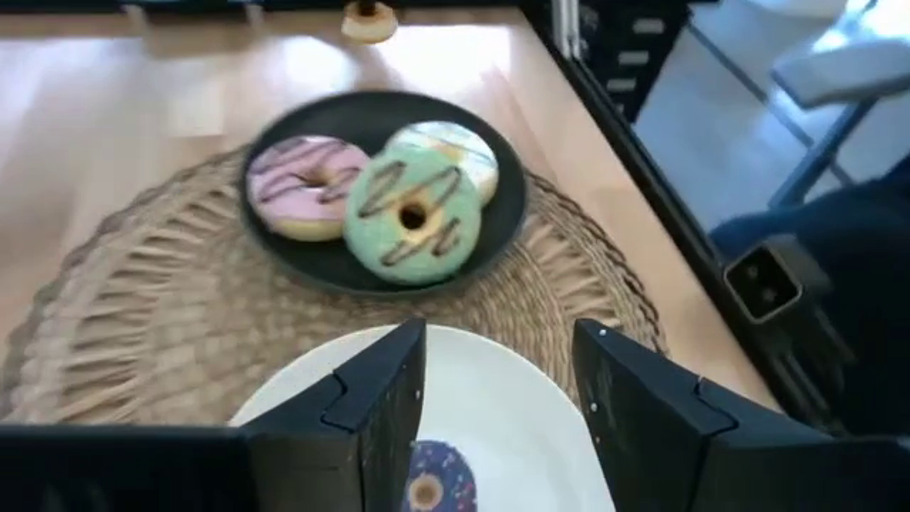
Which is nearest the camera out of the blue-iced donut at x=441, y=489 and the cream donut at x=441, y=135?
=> The blue-iced donut is closest.
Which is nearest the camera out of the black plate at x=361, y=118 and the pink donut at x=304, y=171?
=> The pink donut is closest.
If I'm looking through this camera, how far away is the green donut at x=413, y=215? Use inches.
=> It's 11.2 in away.
